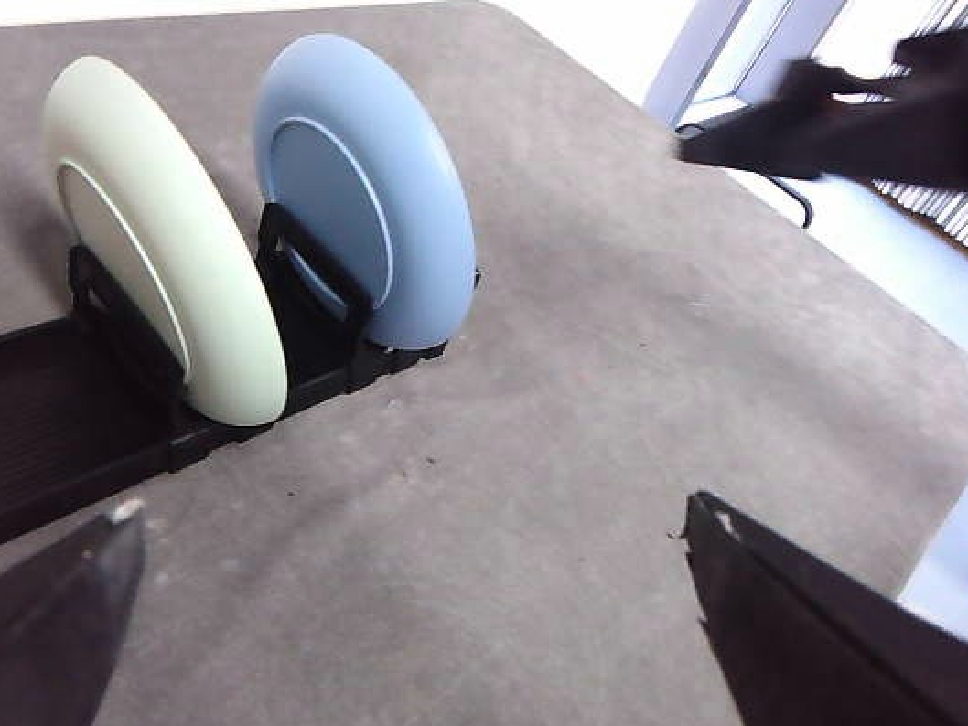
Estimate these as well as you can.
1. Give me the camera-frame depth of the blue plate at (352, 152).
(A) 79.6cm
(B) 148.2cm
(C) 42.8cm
C
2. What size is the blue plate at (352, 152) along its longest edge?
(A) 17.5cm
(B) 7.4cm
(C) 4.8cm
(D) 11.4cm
A
